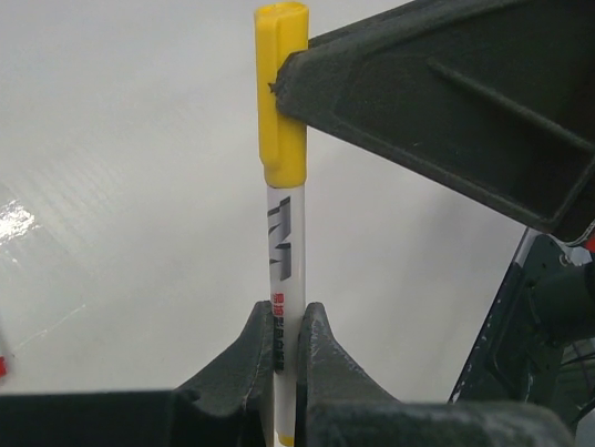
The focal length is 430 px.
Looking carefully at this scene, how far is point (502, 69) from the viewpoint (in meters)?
0.10

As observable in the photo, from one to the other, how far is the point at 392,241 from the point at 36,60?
269mm

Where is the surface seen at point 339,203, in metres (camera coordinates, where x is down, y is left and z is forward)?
(-0.015, -0.033, 0.334)

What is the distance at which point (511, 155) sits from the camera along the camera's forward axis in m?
0.11

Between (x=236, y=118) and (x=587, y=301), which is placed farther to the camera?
(x=587, y=301)

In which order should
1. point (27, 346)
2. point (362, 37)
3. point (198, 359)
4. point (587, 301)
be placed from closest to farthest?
point (362, 37) < point (27, 346) < point (198, 359) < point (587, 301)

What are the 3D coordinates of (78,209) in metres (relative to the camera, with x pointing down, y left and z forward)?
(-0.008, 0.118, 0.236)

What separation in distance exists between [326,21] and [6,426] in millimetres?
443

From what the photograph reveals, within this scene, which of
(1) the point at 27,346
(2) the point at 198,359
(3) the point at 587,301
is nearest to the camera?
(1) the point at 27,346

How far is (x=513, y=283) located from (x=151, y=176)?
1.084ft

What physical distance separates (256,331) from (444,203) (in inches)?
12.89

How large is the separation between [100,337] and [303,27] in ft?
0.60

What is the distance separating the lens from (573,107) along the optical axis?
0.348ft

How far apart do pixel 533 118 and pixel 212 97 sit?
0.817 feet

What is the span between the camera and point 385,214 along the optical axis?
1.163 ft

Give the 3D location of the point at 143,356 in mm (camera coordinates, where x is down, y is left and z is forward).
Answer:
(68, 79, 221)

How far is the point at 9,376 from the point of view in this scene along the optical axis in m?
0.19

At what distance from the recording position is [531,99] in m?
0.10

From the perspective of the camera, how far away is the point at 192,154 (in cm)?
28.5

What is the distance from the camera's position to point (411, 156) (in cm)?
10.7

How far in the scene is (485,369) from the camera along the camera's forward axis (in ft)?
1.10

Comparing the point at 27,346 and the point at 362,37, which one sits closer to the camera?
the point at 362,37

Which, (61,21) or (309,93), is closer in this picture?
(309,93)
